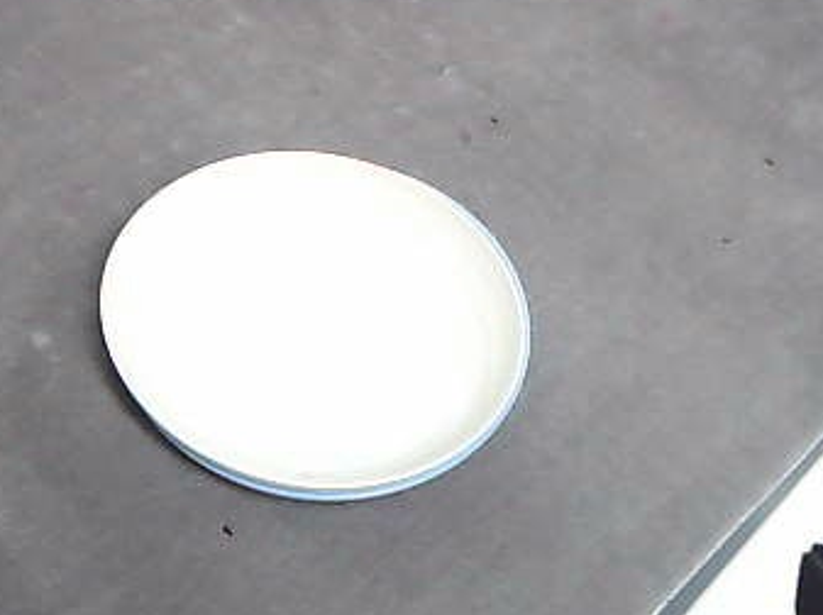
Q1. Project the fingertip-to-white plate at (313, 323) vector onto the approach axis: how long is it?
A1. Roughly 41.6 cm.

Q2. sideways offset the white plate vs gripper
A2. Left 4.0 cm.

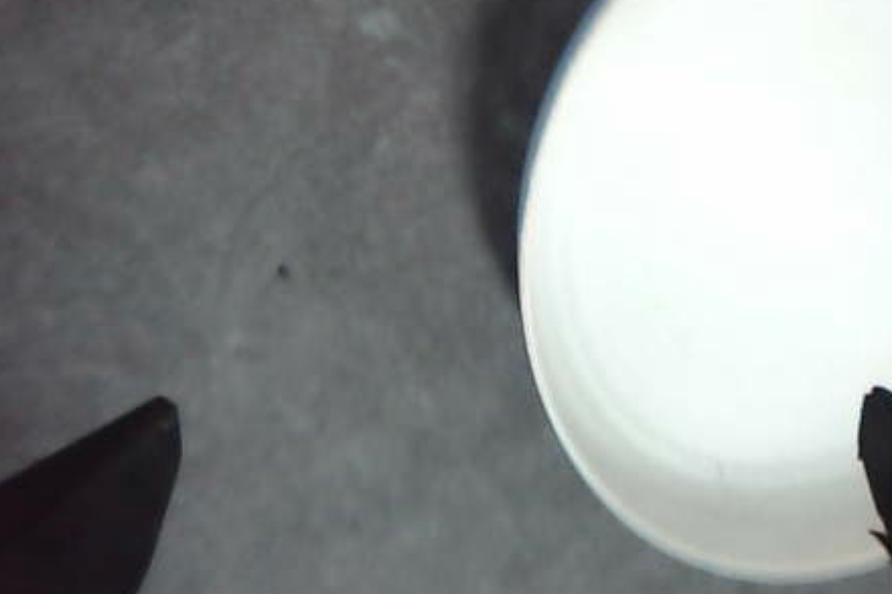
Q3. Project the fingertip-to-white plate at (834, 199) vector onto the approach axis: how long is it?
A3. Roughly 14.6 cm.

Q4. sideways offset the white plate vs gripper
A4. Right 8.9 cm.

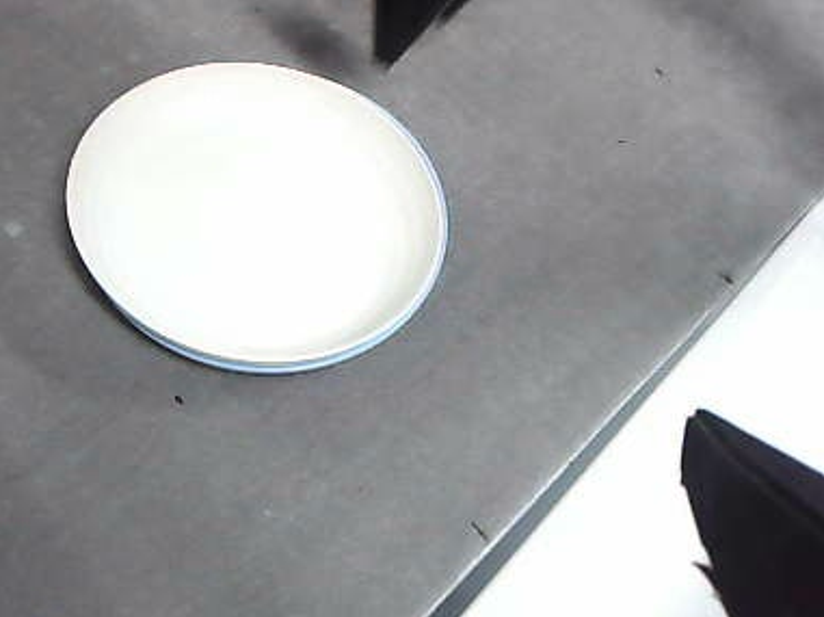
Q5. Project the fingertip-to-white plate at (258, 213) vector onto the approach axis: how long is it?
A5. Roughly 41.7 cm.

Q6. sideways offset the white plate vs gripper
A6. Left 3.8 cm.

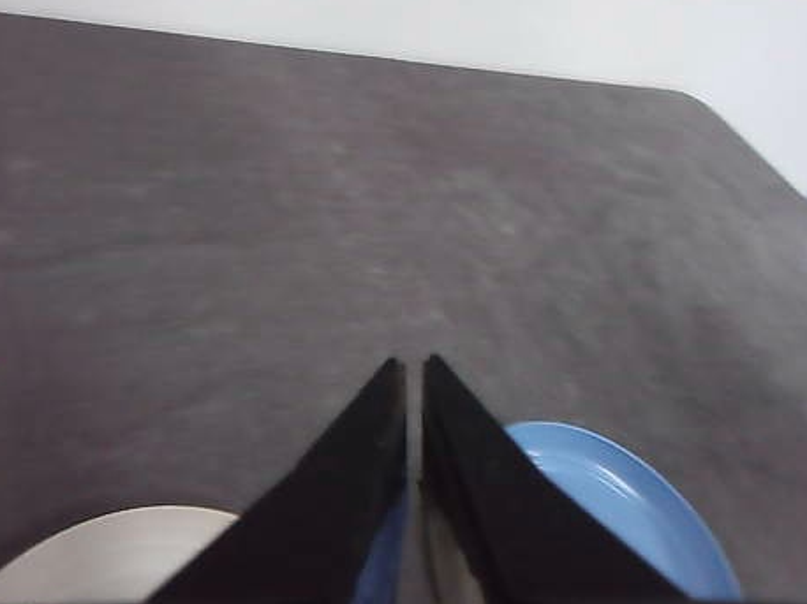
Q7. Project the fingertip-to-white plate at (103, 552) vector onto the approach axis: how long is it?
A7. Roughly 19.3 cm.

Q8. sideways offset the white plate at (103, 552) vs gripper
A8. Left 14.9 cm.

